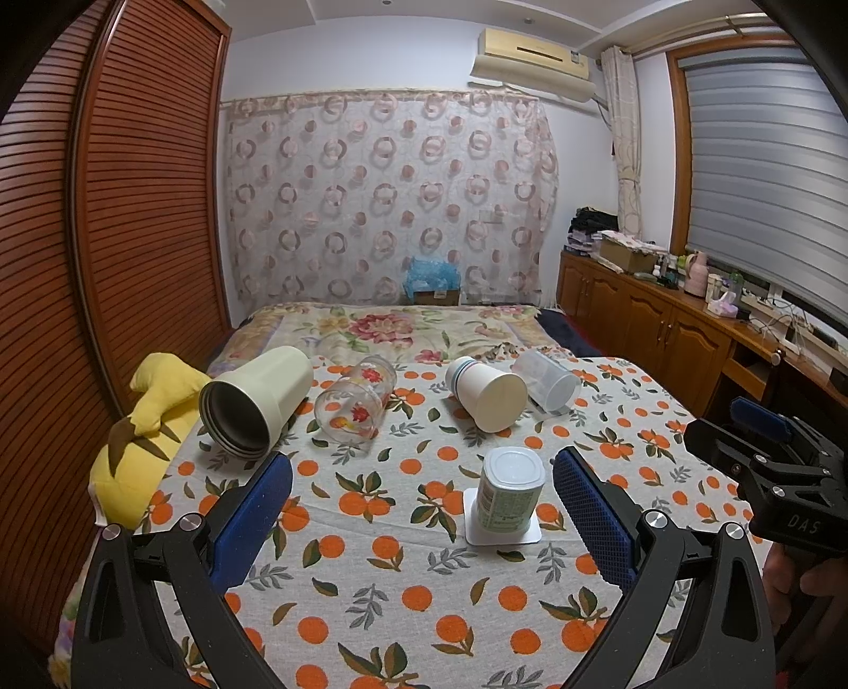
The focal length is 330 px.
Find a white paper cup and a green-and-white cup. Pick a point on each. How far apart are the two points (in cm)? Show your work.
White paper cup: at (485, 392), depth ~ 32.7 cm
Green-and-white cup: at (510, 491), depth ~ 20.6 cm
Offset in the image plane ~ 5.7 cm
Depth offset = 32.7 - 20.6 = 12.1 cm
Total distance = sqrt(offset in the image plane**2 + depth offset**2) = sqrt(5.7**2 + 12.1**2) = 13.4 cm
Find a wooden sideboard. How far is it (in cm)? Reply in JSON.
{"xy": [663, 324], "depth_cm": 128.6}
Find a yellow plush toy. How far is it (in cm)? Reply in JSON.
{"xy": [149, 440], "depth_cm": 39.5}
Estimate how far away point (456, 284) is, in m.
2.134
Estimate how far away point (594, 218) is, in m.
1.899
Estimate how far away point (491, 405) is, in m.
0.336
